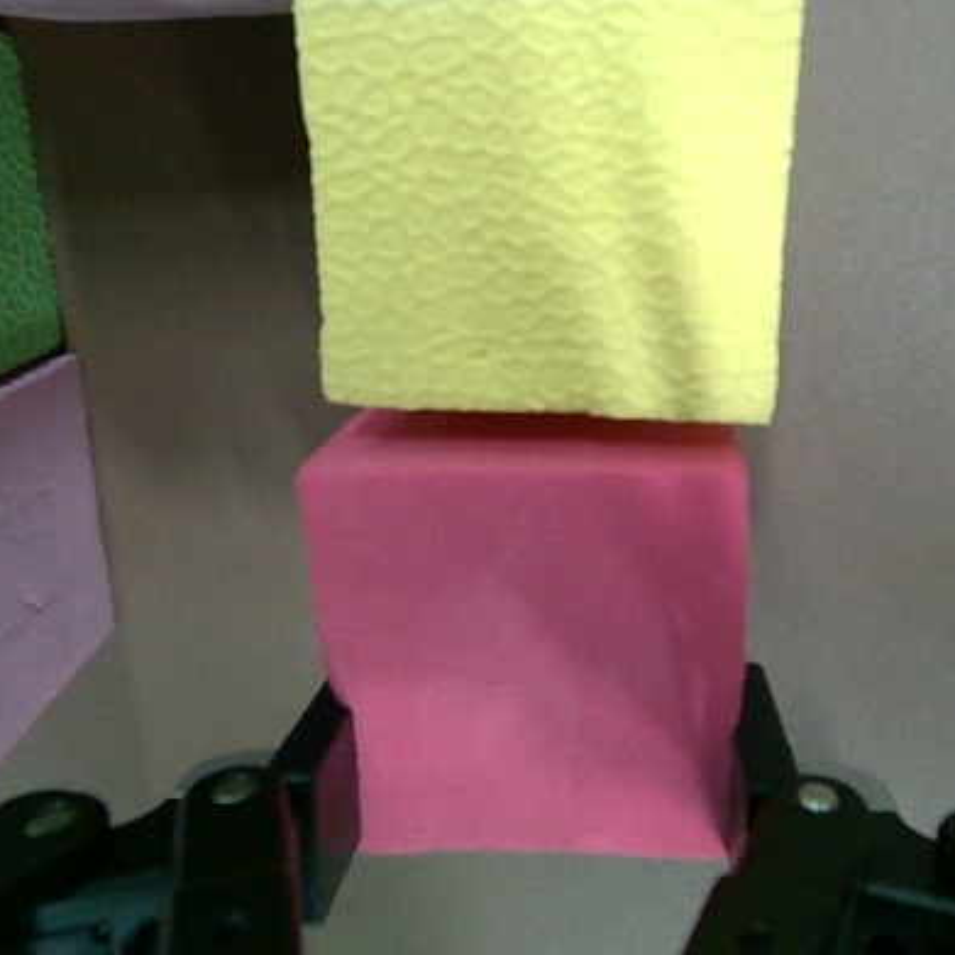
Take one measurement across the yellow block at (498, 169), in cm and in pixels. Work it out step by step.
Real span ~ 5.8 cm
Endpoints: (313, 169), (787, 169)
Span in pixels = 787 - 313 = 474 px
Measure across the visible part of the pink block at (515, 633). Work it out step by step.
Real span ~ 5.8 cm
Endpoints: (321, 630), (743, 637)
Span in pixels = sqrt((743 - 321)**2 + (637 - 630)**2) = 422 px
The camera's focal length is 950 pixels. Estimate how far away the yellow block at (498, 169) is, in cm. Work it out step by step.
Depth = focal length * real span / span in pixels = 950 * 5.8 / 474 = 11.6 cm
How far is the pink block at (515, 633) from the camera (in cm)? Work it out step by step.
Depth = focal length * real span / span in pixels = 950 * 5.8 / 422 = 13.1 cm
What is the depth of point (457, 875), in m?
0.220
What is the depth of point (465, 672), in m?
0.132
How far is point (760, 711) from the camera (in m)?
0.140
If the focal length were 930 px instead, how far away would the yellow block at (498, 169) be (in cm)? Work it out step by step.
Depth = focal length * real span / span in pixels = 930 * 5.8 / 474 = 11.4 cm
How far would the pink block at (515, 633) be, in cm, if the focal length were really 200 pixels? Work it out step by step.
Depth = focal length * real span / span in pixels = 200 * 5.8 / 422 = 2.7 cm
